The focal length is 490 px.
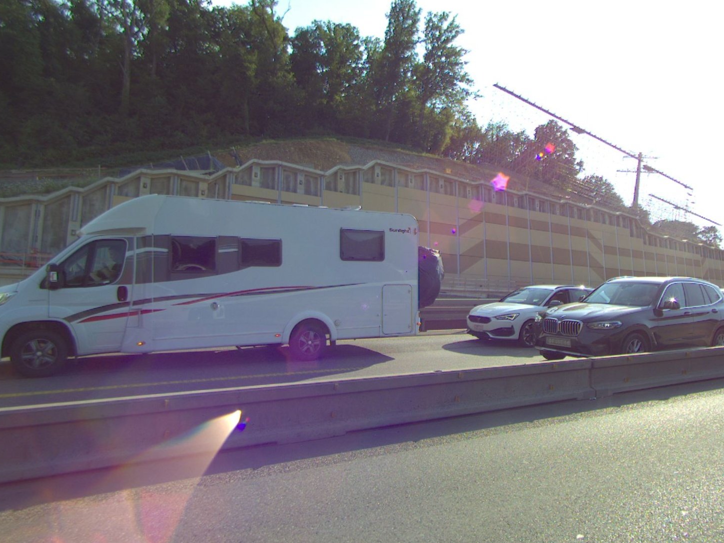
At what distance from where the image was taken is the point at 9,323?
291 inches

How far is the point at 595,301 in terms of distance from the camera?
9.65m

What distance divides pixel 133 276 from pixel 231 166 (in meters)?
43.4

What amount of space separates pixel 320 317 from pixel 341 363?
900mm

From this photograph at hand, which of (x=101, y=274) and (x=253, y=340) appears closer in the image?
(x=101, y=274)

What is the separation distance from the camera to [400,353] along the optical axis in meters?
9.55

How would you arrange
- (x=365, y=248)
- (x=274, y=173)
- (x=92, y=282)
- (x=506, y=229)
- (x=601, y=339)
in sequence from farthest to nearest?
(x=506, y=229) → (x=274, y=173) → (x=365, y=248) → (x=601, y=339) → (x=92, y=282)

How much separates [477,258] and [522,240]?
1049cm

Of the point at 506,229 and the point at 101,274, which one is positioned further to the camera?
the point at 506,229

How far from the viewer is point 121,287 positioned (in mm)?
7676

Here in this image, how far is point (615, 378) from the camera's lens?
6.72 meters

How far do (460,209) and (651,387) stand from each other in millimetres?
59828

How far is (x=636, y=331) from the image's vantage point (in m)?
8.18

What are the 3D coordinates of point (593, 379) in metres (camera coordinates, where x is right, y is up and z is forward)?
(3.17, -1.42, 6.54)

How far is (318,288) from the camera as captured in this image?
29.8 feet

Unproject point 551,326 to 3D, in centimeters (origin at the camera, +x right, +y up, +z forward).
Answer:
(353, -98, 896)

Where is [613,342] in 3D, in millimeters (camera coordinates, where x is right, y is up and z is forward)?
(4266, -1150, 8100)

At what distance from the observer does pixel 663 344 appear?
8643mm

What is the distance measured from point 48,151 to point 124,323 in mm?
67039

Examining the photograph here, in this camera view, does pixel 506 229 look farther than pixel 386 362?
Yes

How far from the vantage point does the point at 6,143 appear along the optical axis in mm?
60855

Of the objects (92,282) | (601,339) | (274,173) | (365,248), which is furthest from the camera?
(274,173)

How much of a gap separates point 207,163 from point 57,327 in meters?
47.9
